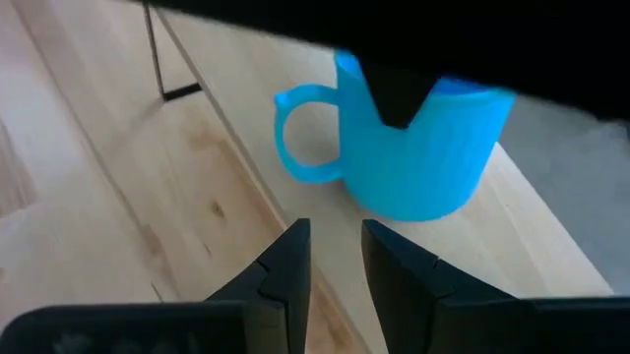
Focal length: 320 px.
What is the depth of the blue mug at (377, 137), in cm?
15.6
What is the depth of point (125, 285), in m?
0.284
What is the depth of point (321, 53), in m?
0.250
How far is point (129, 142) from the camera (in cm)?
33.0
